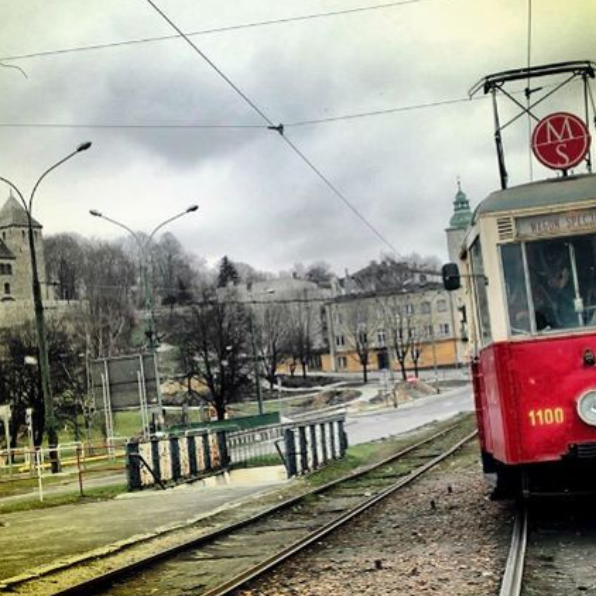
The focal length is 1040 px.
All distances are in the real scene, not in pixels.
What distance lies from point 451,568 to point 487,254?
10.7ft

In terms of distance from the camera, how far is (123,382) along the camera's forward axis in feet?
94.0

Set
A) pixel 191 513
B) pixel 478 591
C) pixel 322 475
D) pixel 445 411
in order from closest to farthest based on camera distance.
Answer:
pixel 478 591
pixel 191 513
pixel 322 475
pixel 445 411

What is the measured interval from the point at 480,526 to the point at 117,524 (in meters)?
6.20

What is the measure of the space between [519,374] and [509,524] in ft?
6.84

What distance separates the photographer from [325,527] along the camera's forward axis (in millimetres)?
12546

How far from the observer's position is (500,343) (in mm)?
10487

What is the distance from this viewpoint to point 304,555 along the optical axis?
10702 mm

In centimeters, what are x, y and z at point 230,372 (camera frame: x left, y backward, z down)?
(402, -6288, 446)

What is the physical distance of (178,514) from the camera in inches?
650

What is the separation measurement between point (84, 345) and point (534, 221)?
62.7 meters

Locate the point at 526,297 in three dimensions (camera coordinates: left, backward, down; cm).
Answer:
(-231, -1045, -1)

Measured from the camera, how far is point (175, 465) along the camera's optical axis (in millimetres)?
25141

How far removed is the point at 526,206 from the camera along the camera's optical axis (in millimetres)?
10521

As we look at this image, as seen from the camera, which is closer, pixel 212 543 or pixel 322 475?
pixel 212 543

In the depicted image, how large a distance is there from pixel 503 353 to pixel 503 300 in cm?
56

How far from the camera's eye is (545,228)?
10415 mm

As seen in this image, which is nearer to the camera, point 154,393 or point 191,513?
point 191,513

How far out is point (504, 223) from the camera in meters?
10.6

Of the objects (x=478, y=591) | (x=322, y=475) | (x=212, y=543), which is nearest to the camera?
(x=478, y=591)

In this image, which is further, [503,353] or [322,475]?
[322,475]

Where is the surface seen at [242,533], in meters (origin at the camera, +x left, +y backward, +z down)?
(0.71, -13.51, 3.03)

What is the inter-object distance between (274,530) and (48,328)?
58.0m
